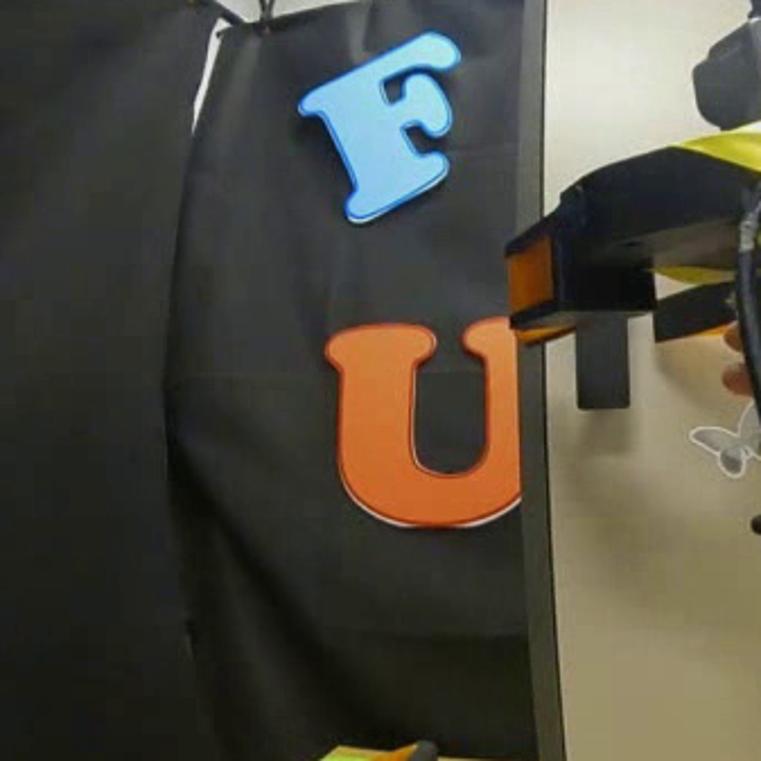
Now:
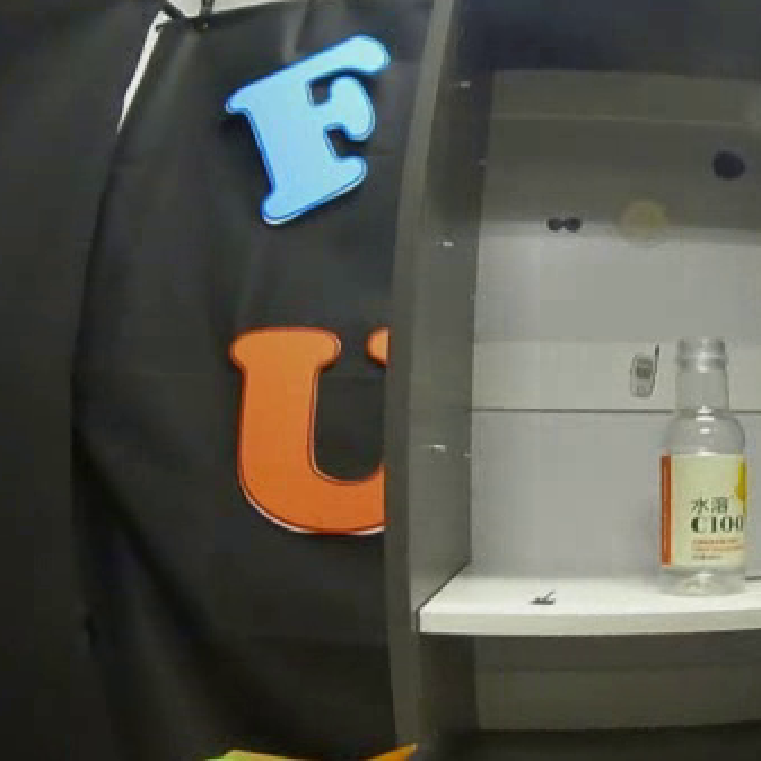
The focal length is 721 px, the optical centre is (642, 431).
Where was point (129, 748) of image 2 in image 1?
[231, 750]
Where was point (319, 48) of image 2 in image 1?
[388, 47]
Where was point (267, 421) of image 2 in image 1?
[366, 418]
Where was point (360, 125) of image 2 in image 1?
[438, 121]
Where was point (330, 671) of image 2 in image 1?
[444, 664]
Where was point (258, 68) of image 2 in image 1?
[328, 70]
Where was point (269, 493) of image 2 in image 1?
[372, 489]
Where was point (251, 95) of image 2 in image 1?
[324, 97]
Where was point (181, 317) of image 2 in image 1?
[272, 319]
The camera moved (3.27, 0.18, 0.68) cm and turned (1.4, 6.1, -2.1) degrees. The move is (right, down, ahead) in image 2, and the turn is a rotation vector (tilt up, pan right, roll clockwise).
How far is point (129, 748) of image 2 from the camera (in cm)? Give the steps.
In image 1: (231, 750)
Lens distortion: too large to triangulate
Estimated depth ≈ 72.0 cm
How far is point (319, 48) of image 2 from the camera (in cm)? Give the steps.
In image 1: (388, 47)
Lens distortion: too large to triangulate
Estimated depth ≈ 88.7 cm
